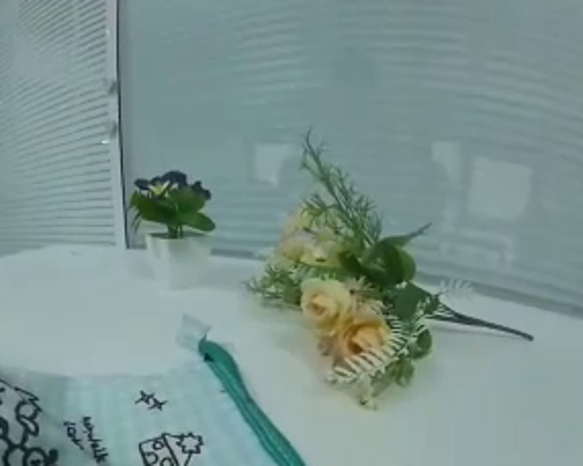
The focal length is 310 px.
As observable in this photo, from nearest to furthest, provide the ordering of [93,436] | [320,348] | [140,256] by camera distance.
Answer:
[93,436] → [320,348] → [140,256]

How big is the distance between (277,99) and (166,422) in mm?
545

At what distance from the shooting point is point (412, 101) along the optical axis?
1.664ft

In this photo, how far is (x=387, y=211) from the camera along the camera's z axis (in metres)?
0.54

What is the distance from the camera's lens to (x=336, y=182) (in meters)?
0.24

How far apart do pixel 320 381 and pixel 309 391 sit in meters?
0.02

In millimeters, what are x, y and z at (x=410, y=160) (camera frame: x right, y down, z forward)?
(187, -117, 517)

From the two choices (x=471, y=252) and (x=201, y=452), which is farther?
(x=471, y=252)

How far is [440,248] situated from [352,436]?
43.2cm

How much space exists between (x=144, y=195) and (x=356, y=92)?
377 mm

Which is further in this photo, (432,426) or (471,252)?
(471,252)

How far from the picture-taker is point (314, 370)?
211 mm

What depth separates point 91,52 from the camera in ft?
2.06

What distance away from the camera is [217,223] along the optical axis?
61.0cm

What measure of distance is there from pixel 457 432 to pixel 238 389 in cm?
13.5

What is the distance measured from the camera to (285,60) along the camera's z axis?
0.55 m

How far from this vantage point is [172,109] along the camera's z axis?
60.2cm

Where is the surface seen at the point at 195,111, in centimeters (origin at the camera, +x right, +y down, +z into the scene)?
(-17.3, -24.4, 59.4)

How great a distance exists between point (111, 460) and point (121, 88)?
0.74 metres

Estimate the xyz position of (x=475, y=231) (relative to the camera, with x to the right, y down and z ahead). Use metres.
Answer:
(0.293, -0.013, 0.500)

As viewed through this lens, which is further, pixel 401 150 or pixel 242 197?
pixel 242 197

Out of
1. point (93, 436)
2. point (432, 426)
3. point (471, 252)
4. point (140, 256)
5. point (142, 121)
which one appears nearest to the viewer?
point (93, 436)

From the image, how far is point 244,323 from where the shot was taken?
0.918 feet
